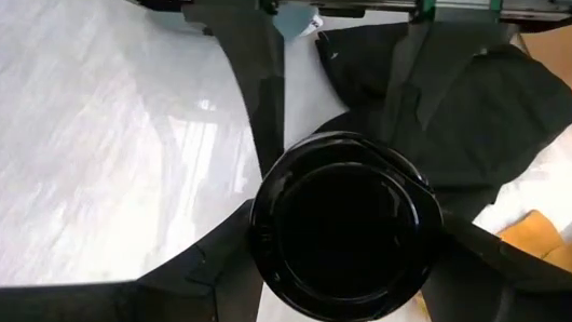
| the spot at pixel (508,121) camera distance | 0.258 meters |
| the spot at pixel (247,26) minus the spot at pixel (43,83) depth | -0.162 meters |
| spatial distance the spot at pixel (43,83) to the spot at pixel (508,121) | 0.362 meters |
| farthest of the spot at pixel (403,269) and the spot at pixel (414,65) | The spot at pixel (414,65) |
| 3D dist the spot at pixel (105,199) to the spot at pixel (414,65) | 0.221 meters |
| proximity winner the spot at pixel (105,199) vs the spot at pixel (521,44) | The spot at pixel (105,199) |
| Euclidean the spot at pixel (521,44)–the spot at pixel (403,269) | 0.395 meters |
